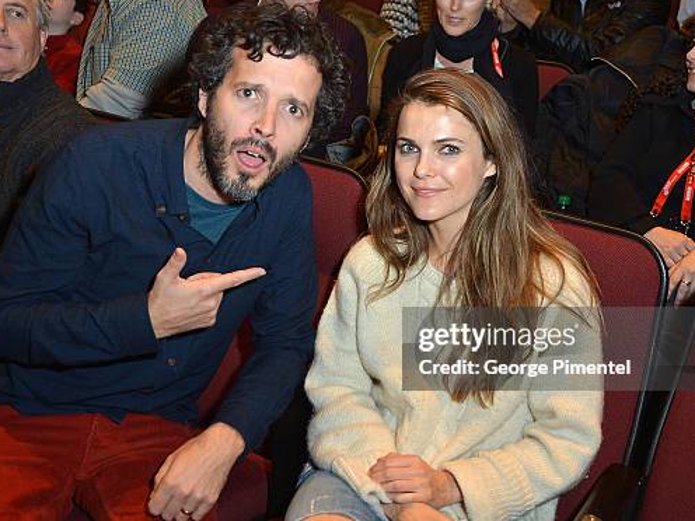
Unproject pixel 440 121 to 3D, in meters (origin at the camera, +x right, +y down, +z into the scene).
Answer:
(0.17, -0.25, 1.65)

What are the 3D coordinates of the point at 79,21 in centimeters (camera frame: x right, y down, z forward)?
(-112, -99, 374)

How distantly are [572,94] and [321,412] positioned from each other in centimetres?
152

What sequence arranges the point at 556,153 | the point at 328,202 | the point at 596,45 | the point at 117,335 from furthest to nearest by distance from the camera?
the point at 596,45 > the point at 556,153 > the point at 328,202 > the point at 117,335

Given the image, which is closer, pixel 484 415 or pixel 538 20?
pixel 484 415

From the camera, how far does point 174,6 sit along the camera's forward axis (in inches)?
112

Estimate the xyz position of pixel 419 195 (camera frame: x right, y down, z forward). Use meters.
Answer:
(0.13, -0.12, 1.67)

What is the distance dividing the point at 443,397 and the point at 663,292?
0.44 m

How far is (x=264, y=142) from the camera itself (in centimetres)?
165

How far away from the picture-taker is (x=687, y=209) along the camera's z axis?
2.29 meters

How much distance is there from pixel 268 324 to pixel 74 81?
6.82 feet

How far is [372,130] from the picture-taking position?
2819 mm

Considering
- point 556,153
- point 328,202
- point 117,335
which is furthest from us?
point 556,153

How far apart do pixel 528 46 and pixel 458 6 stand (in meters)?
0.90

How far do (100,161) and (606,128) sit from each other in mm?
1620

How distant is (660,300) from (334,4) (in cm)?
218

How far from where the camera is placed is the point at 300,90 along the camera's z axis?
1689mm

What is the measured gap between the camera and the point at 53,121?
2158mm

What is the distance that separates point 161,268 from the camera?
1.69 metres

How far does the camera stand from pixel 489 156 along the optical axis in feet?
5.57

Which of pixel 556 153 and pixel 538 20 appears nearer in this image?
pixel 556 153

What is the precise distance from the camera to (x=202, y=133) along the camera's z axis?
1730 millimetres
